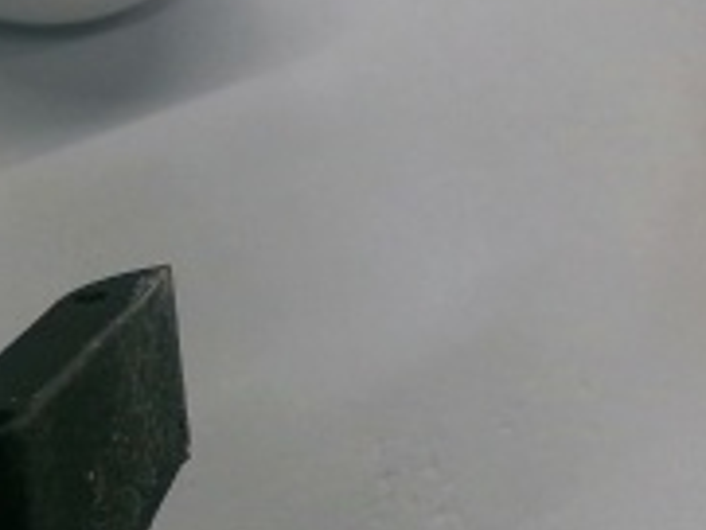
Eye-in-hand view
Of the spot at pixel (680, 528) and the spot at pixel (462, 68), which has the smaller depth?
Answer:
Of the spot at pixel (680, 528) and the spot at pixel (462, 68), the shallower in depth is the spot at pixel (680, 528).
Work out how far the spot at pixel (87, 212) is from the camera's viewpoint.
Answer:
The distance between the lens and the spot at pixel (87, 212) is 18.1 cm.
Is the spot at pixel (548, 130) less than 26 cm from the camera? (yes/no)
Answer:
yes
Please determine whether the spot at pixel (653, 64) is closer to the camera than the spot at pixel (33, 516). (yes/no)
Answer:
no
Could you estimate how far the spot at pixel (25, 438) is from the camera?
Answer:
The depth of the spot at pixel (25, 438) is 7.2 cm.
